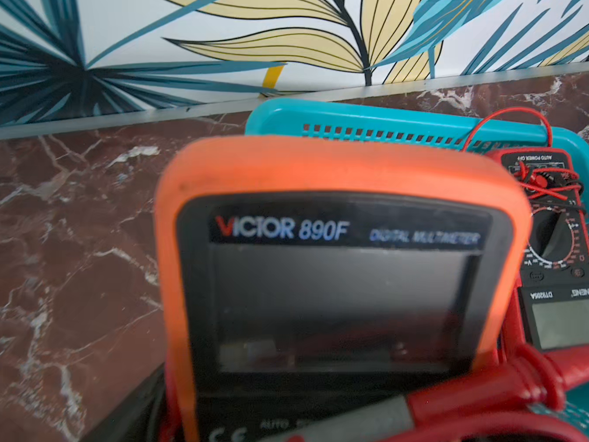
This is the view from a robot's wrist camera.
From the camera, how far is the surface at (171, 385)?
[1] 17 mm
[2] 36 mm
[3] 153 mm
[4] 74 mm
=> 4
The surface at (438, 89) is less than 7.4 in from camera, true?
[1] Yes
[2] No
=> 2
